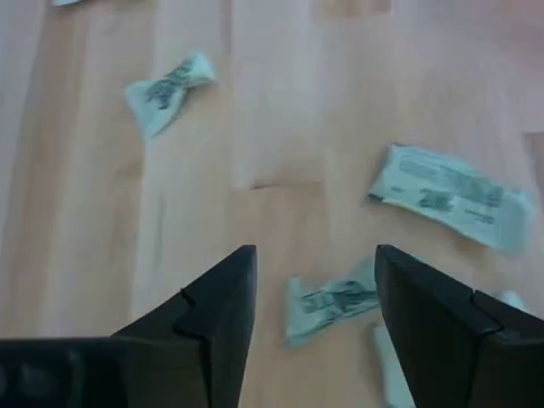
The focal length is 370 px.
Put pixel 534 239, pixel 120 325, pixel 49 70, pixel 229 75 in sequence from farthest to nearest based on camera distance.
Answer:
pixel 49 70
pixel 229 75
pixel 120 325
pixel 534 239

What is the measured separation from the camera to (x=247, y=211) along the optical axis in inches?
6.65

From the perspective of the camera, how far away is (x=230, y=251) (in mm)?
164

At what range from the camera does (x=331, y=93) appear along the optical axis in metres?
0.18

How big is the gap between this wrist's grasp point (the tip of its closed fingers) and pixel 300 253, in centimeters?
4.9

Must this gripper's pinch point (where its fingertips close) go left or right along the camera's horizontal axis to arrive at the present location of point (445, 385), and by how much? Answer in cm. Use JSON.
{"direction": "right", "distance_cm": 1.8}

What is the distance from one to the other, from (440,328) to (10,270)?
0.639ft

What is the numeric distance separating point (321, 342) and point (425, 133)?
0.335 ft

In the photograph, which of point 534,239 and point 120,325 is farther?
point 120,325

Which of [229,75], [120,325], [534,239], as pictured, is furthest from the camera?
[229,75]

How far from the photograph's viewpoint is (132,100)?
0.648ft

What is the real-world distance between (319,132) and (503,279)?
100mm

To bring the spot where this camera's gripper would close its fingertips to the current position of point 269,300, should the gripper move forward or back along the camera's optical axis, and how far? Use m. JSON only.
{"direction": "forward", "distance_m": 0.045}

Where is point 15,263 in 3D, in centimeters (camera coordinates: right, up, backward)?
(-12.4, -2.9, -18.4)

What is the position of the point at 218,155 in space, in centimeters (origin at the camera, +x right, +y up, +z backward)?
(-2.6, 2.4, -18.2)

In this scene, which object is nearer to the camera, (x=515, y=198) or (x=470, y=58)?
(x=515, y=198)

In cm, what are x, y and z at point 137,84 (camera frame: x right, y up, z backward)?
(-7.1, 6.3, -19.8)

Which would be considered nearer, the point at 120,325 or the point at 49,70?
the point at 120,325

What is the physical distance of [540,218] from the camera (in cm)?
14.3

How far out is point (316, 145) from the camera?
173 mm

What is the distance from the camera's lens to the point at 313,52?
0.627 feet

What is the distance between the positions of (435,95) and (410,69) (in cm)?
1.9

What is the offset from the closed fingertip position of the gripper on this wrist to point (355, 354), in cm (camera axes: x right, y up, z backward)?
(1.6, -4.0, -3.2)

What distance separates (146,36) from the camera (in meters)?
0.22

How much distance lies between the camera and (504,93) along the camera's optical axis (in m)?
0.16

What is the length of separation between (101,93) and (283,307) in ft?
0.51
